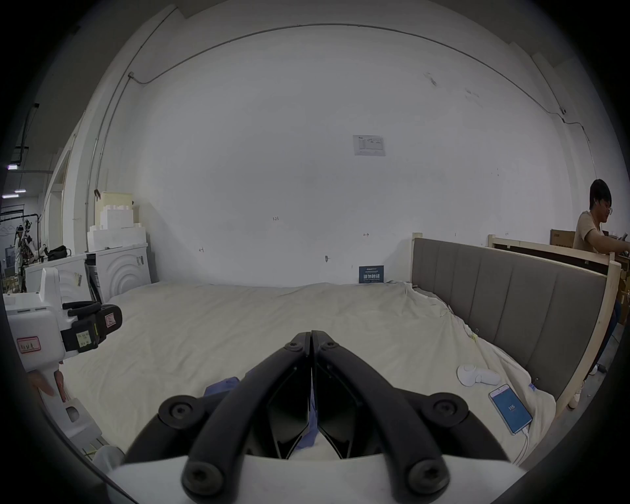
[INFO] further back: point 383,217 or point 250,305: point 383,217
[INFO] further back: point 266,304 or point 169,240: point 169,240
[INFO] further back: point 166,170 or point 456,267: point 166,170
